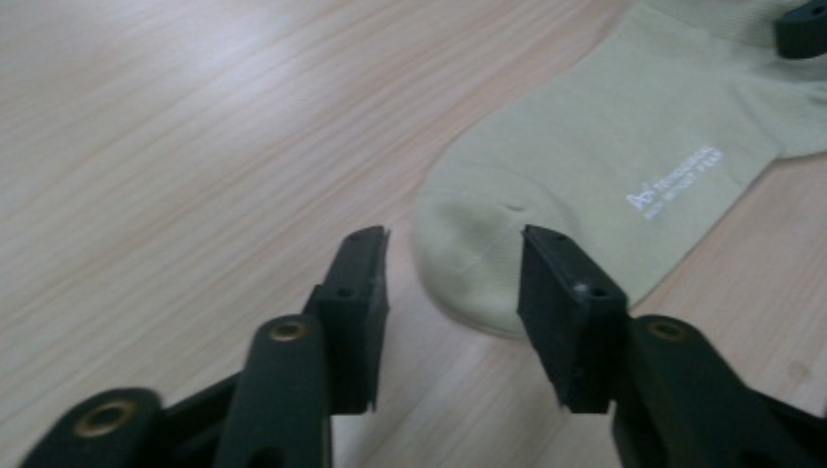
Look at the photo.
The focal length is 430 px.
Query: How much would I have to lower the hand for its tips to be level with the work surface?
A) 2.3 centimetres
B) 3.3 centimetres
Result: A)
